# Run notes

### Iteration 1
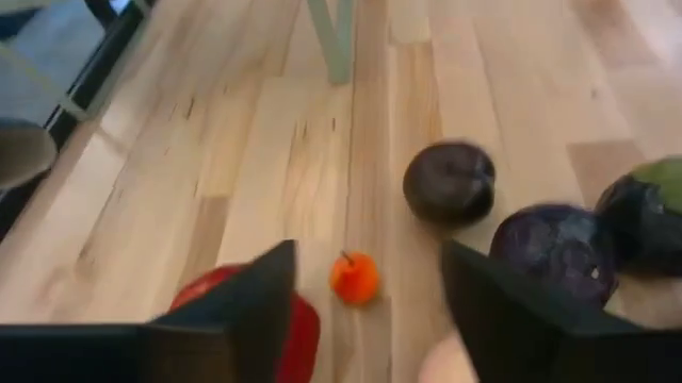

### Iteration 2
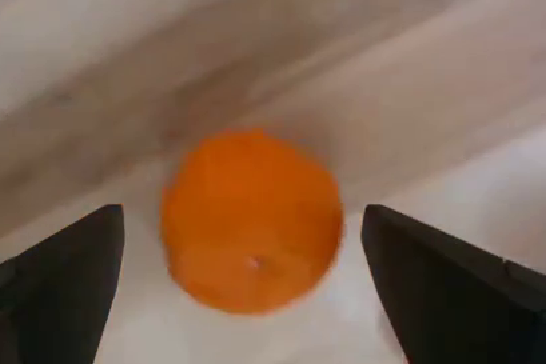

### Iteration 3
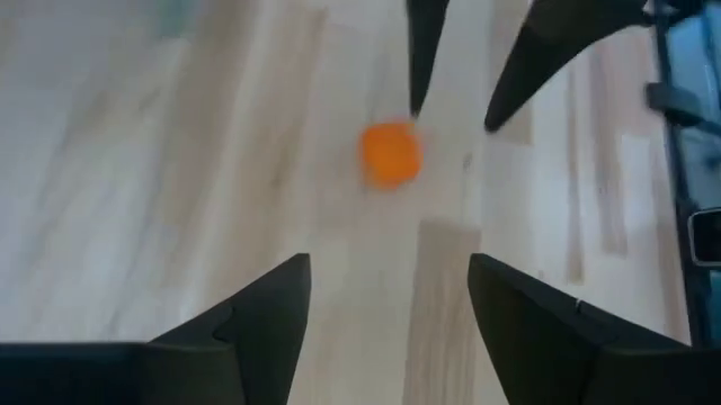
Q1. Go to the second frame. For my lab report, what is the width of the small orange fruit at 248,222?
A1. about 1.6 inches

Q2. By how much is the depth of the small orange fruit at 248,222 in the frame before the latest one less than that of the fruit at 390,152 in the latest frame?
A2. 5.6 inches

